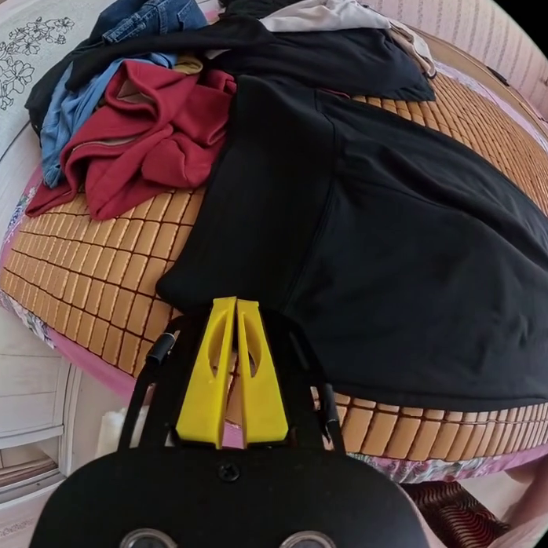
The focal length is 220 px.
### Camera distance of the surface at (337, 285)? Use centimeters. Just the number.
17.6

### Hey, which is nearer the camera, the surface at (164, 192) or the surface at (182, 284)?
surface at (182, 284)

### Which one's further back, the surface at (411, 363) or the surface at (171, 137)?
surface at (171, 137)

### Range to the surface at (187, 152)? Use centimeters. Just the number.
21.2

### How far is the surface at (290, 224) from me, looking through this camera? Use centimeters. Just the number.
19.2

